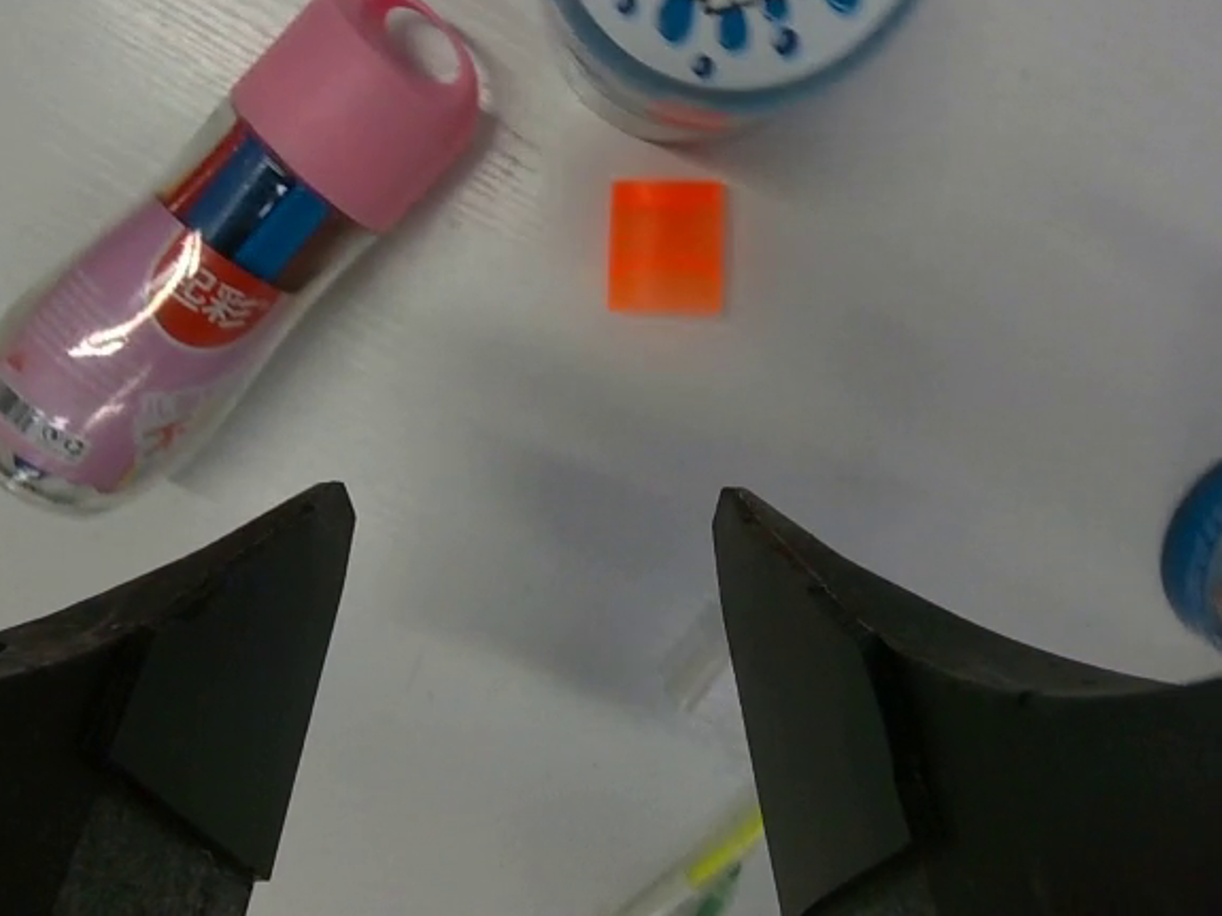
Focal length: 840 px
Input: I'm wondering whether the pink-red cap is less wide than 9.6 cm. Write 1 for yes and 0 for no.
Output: 1
